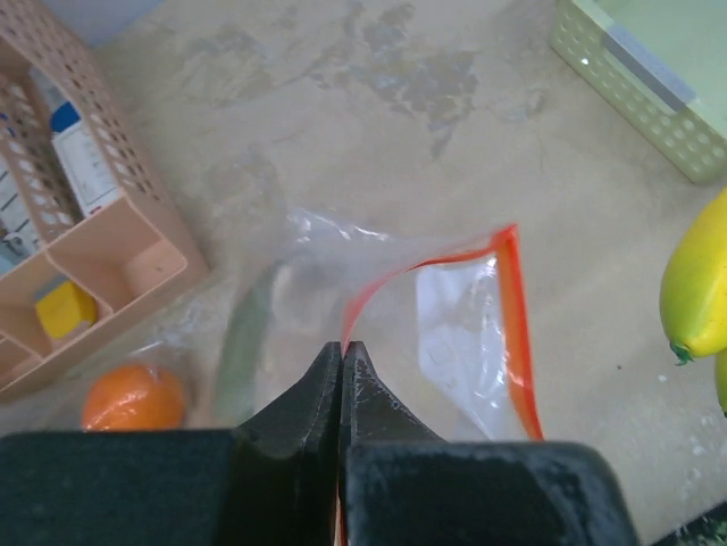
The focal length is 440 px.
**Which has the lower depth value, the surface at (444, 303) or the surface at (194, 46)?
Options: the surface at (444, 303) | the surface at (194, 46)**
the surface at (444, 303)

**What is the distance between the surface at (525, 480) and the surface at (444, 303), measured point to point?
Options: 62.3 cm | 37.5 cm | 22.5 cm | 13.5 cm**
37.5 cm

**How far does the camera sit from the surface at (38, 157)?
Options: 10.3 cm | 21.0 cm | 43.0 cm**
43.0 cm

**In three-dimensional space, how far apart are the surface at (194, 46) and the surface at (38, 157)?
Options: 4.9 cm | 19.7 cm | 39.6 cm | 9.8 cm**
19.7 cm

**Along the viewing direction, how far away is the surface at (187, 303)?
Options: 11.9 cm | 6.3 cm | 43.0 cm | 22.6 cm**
43.0 cm

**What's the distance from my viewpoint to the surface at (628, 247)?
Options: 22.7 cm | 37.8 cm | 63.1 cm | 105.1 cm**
37.8 cm

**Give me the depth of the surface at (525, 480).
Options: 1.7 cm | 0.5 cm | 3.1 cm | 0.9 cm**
3.1 cm

